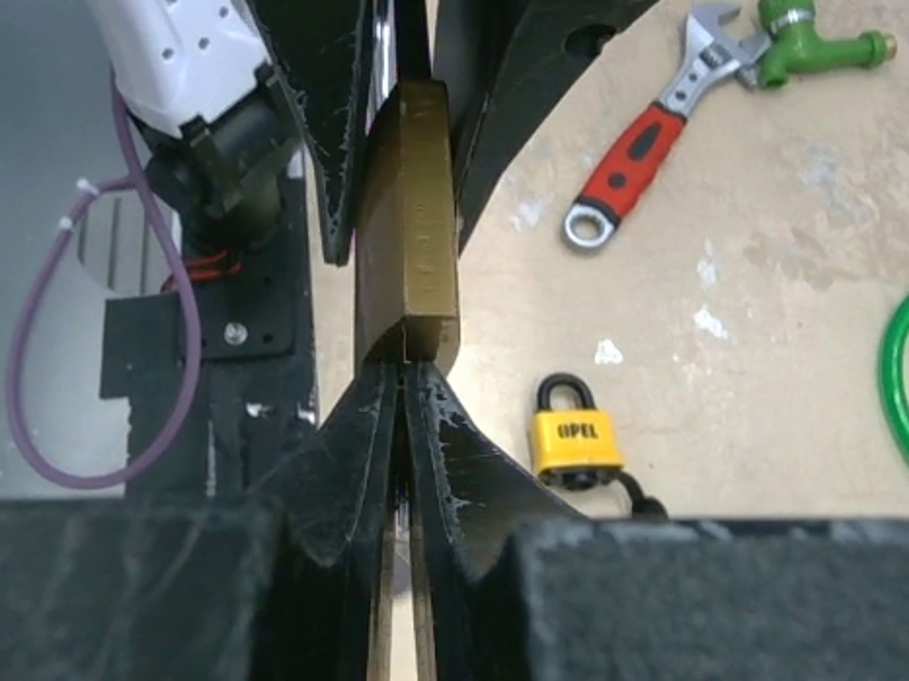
Which side edge of the image is the yellow padlock not nearer to than the green nozzle, right or left?
(A) left
(B) right
-> (B) right
Would pulling the green nozzle to the right bring it closer to the centre of the photo?
(A) yes
(B) no
-> (B) no
To drag a selection box from the center of the yellow padlock to the center of the green nozzle in top-origin pixel coordinates, would the y displacement be negative or positive?
(A) positive
(B) negative
-> (B) negative
